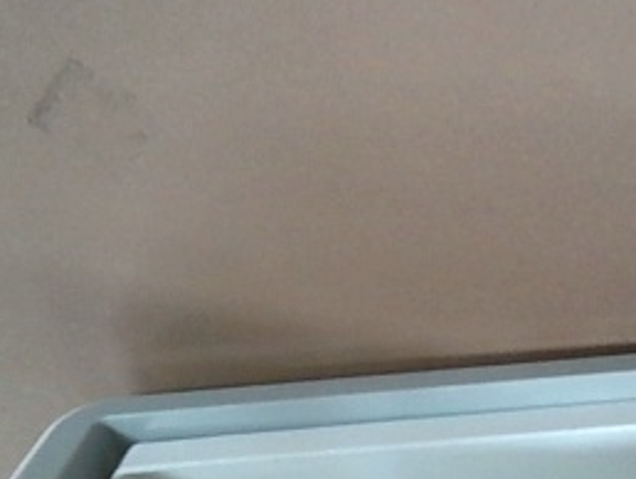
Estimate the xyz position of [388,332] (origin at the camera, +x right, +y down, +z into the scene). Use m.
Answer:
(0.018, 0.024, 0.245)

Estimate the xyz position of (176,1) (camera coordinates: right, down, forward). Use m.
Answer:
(-0.030, -0.051, 0.224)

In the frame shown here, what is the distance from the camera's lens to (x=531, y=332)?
0.784ft

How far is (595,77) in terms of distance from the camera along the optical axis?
0.214m

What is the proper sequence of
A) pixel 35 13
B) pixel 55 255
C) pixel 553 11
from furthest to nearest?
pixel 55 255 > pixel 35 13 > pixel 553 11

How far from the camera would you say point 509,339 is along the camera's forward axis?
9.49 inches

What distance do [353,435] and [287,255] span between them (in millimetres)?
47

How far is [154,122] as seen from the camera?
0.773ft

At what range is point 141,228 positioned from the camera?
0.246 metres

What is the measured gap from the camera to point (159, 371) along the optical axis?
0.856 feet

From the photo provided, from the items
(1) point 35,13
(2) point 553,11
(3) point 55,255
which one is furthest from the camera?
(3) point 55,255

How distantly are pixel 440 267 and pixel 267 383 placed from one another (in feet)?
0.190

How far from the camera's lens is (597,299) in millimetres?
233

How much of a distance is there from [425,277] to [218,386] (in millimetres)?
65

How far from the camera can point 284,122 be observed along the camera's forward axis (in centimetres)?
23.0

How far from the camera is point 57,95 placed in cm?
23.7

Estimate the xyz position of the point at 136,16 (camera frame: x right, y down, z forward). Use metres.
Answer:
(-0.039, -0.048, 0.227)

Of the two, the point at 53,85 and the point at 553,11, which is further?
the point at 53,85

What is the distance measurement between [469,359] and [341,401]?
0.036m

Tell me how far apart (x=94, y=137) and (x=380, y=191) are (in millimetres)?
68

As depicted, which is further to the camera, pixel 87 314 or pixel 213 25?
pixel 87 314

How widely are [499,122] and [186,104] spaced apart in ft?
0.236
